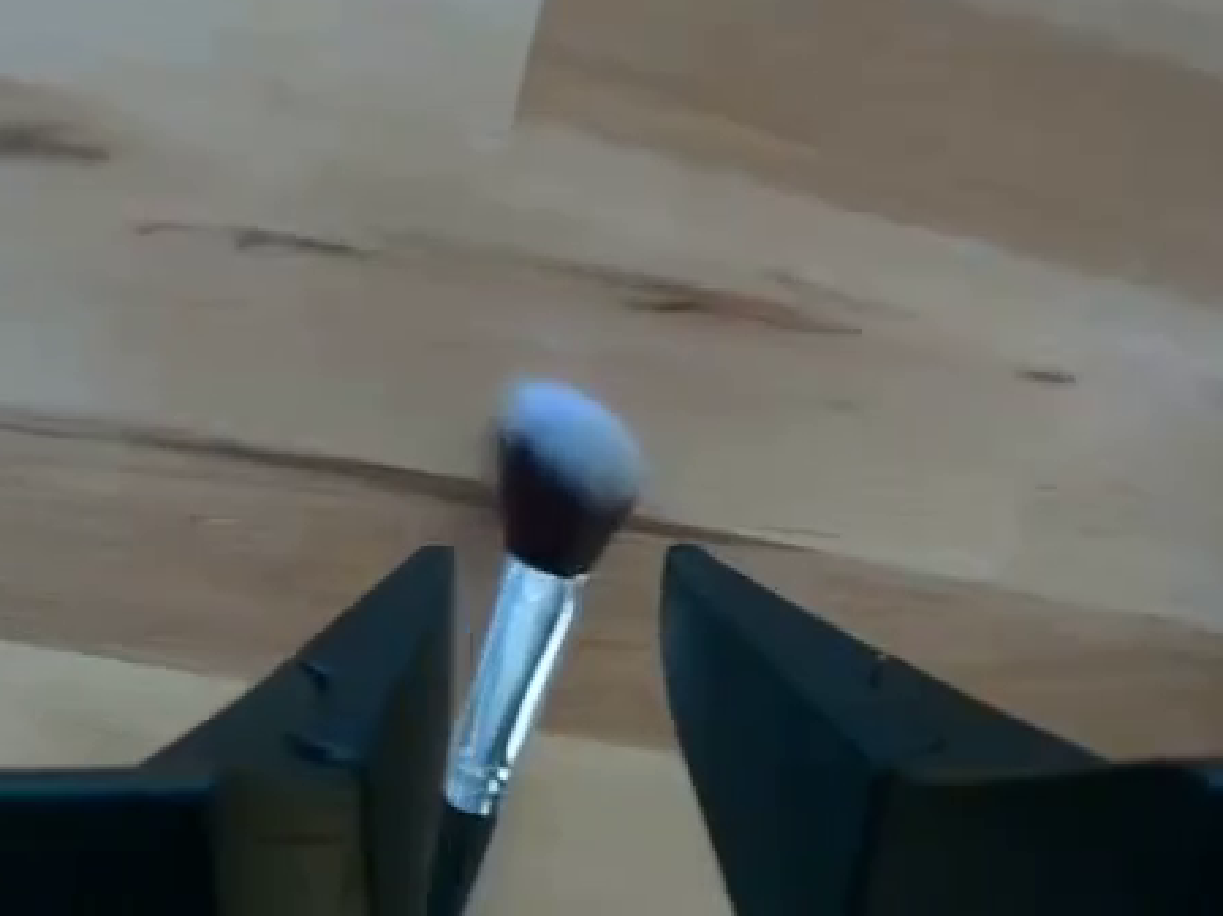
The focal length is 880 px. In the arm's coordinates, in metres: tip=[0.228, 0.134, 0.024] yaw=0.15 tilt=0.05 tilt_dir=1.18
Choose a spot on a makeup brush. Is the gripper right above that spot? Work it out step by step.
Makeup brush: pixel (569, 449)
Going straight down, the gripper lands at: (547, 477)
Error right in the picture ≈ 0.004 m
Error up in the picture ≈ 0.004 m
Picture right, in the arm's axes = (cos(yaw), sin(yaw)) = (cos(0.15), sin(0.15)) = (0.989, 0.149)
Picture up, in the arm's axes = (-sin(yaw), cos(yaw)) = (-0.149, 0.989)
Move = error right · picture right + error up · picture up = 0.004 · (0.989, 0.149) + 0.004 · (-0.149, 0.989) = (0.003, 0.005) m
Target = tip + move = (0.228, 0.134) + (0.003, 0.005) = (0.231, 0.139) m
Distance to move = √(0.003² + 0.005²) = 0.006 m
Lined up (within 0.02 m)? 0.006 < 0.02, so yes
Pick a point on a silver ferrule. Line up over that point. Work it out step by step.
Silver ferrule: pixel (539, 593)
Going straight down, the gripper lands at: (547, 477)
Error right in the picture ≈ -0.001 m
Error up in the picture ≈ -0.019 m
Picture right, in the arm's axes = (cos(yaw), sin(yaw)) = (cos(0.15), sin(0.15)) = (0.989, 0.149)
Picture up, in the arm's axes = (-sin(yaw), cos(yaw)) = (-0.149, 0.989)
Move = error right · picture right + error up · picture up = -0.001 · (0.989, 0.149) + (-0.019) · (-0.149, 0.989) = (0.002, -0.019) m
Target = tip + move = (0.228, 0.134) + (0.002, -0.019) = (0.230, 0.115) m
Distance to move = √(0.002² + (-0.019)²) = 0.019 m
Lined up before the move (within 0.02 m)? 0.019 < 0.02, so yes
